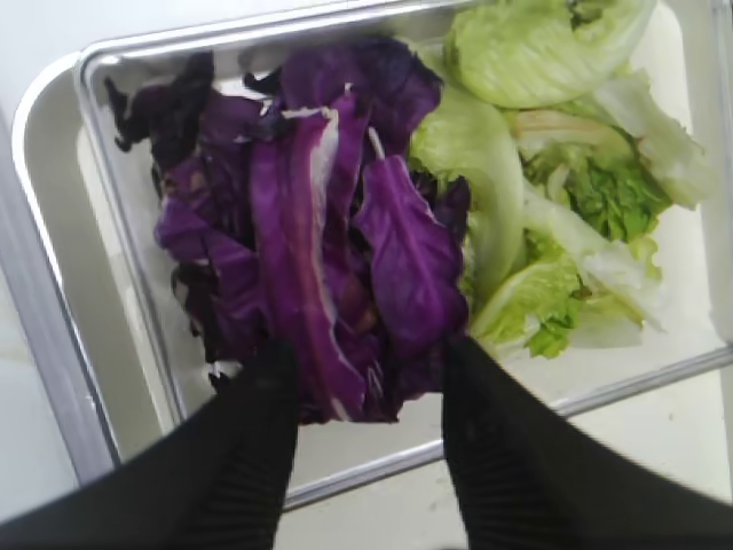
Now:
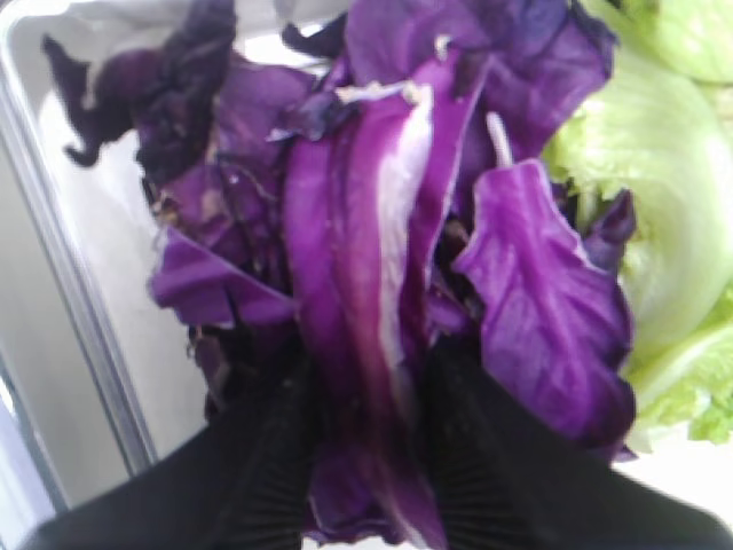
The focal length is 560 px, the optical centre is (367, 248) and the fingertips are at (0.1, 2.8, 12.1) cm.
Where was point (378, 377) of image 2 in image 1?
[311, 286]
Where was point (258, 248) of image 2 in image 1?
[225, 208]
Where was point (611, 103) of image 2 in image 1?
[449, 122]
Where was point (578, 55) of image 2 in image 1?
[418, 90]
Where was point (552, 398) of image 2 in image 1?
[417, 310]
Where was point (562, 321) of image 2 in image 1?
[421, 258]
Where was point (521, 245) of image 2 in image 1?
[393, 210]
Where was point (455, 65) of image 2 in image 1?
[355, 99]
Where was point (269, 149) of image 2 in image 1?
[234, 146]
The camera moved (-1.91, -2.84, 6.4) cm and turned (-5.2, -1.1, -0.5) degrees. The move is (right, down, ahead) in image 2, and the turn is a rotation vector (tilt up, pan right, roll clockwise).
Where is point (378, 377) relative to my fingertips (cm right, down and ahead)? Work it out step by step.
Match in image 1: (311, 286)
Lens distortion: small
Without the rotation = (311, 286) rotated by (5.2, 1.1, 0.5) degrees = (322, 235)
Parallax in y = 235 - 377 = -142 px
Pixels from centre = 235 - 248 = -13 px
Depth = (focal length × move down - pixels from centre × move ahead) / parallax = (560 × (-2.84) - (-13) × 6.4) / (-142) = (-1590.4 - (-83.2)) / (-142) = -1507.2 / (-142) = 10.6 cm
Right of the camera = (x - centre x) × depth / focal length = (378 - 367) × 10.6 / 560 = 0.2 cm
Down from the camera = (y - centre y) × depth / focal length = (377 - 248) × 10.6 / 560 = 2.4 cm
From the fingertips = (right, down, depth) - fingertips = (0.2, 2.4, 10.6) - (0.1, 2.8, 12.1) = (0.1, -0.4, -1.5) cm
Would closing now pinch that exact spot? yes
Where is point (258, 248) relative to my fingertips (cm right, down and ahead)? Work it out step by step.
Match in image 1: (225, 208)
Lens distortion: small
Without the rotation = (225, 208) rotated by (5.2, 1.1, 0.5) degrees = (236, 156)
Parallax in y = 156 - 248 = -92 px
Pixels from centre = 156 - 248 = -92 px
Depth = (focal length × move down - pixels from centre × move ahead) / parallax = (560 × (-2.84) - (-92) × 6.4) / (-92) = (-1590.4 - (-588.8)) / (-92) = -1001.6 / (-92) = 10.9 cm
Right of the camera = (x - centre x) × depth / focal length = (258 - 367) × 10.9 / 560 = -2.1 cm
Down from the camera = (y - centre y) × depth / focal length = (248 - 248) × 10.9 / 560 = 0.0 cm
From the fingertips = (right, down, depth) - fingertips = (-2.1, 0.0, 10.9) - (0.1, 2.8, 12.1) = (-2.2, -2.8, -1.2) cm
Would closing now pinch that exact spot? no
